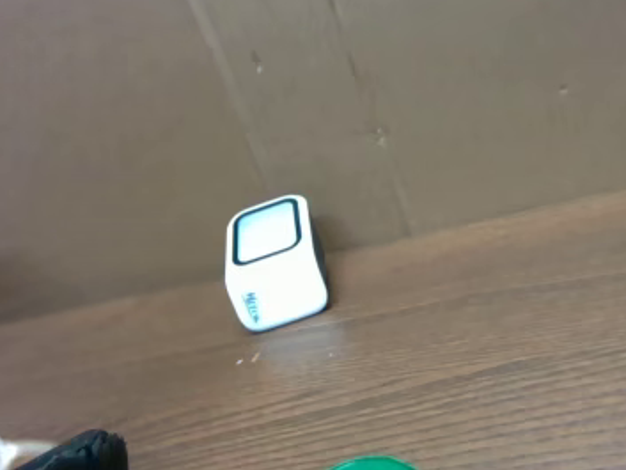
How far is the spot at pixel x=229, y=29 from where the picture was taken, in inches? I'd say 24.2 in.
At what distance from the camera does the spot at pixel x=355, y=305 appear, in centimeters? The depth is 55.3 cm.
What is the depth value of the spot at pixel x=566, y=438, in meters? It's 0.308 m away.
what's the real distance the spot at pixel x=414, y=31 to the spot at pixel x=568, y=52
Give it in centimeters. About 14.9 cm.
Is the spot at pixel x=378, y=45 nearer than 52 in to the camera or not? Yes
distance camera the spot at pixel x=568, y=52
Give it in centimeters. Roughly 51.6 cm.
